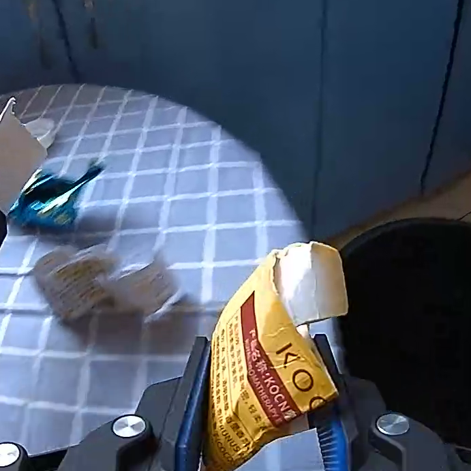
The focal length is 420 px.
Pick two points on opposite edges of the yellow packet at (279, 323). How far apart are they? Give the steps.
Physical size ≈ 4.4 cm
Endpoints: (264, 445), (289, 246)
Size in pixels = √((289 - 264)² + (445 - 246)²) = 201 px
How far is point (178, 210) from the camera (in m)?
0.23
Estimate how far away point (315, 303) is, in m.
0.09
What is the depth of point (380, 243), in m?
0.31
